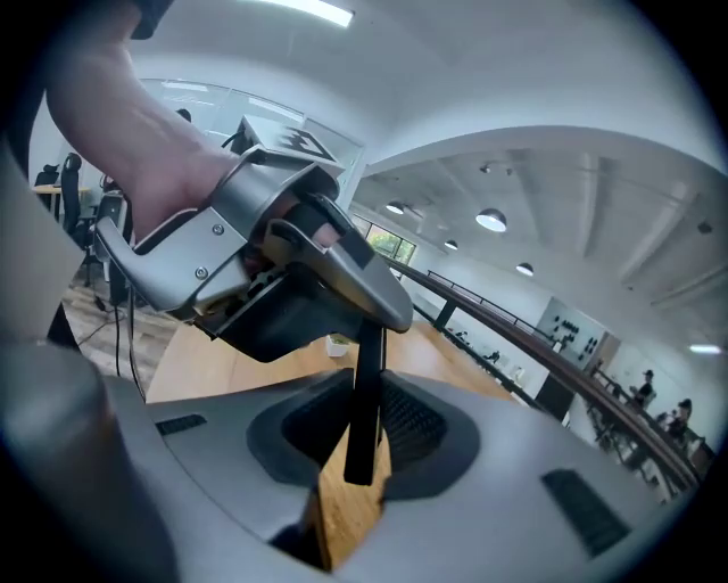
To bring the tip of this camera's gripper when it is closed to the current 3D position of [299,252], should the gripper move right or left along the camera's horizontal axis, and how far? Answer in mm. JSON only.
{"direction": "left", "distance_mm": 37}

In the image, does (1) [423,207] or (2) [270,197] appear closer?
(2) [270,197]

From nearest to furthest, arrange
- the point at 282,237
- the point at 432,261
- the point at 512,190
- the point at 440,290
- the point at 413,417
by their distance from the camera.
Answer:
the point at 413,417 → the point at 282,237 → the point at 440,290 → the point at 512,190 → the point at 432,261

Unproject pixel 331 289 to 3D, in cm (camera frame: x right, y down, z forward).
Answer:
(-2.3, 0.2, 11.5)

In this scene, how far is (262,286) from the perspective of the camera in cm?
12.0

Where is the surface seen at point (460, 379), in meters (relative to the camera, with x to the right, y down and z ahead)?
(0.321, 0.316, 0.502)

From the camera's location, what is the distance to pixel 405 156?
1656mm

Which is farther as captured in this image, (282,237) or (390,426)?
(282,237)

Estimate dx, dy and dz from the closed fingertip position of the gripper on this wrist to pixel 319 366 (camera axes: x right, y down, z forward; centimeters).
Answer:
(-9.9, 12.5, 25.2)

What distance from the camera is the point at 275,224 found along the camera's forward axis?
0.099 m

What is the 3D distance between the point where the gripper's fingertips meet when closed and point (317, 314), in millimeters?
46

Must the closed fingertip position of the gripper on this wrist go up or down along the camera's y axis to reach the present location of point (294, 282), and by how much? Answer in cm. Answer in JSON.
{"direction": "up", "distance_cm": 5.6}

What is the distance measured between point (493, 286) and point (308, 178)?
6350 mm

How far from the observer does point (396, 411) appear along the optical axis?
6.6 centimetres

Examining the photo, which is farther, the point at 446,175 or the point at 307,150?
the point at 446,175

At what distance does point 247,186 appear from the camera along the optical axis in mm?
78

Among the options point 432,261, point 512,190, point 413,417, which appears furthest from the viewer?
point 432,261

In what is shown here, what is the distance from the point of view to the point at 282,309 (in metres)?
0.118

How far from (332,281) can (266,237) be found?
0.055 meters

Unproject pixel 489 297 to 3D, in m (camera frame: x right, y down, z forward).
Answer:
(4.040, 0.347, 4.899)

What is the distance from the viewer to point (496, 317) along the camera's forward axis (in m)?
0.716

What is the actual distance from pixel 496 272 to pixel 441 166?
3.835 m

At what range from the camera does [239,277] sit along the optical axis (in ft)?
0.281

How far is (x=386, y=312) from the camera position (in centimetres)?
11.8

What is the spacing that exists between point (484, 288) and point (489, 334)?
153.6 centimetres

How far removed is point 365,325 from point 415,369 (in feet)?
1.473

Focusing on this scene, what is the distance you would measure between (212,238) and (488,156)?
11.961ft
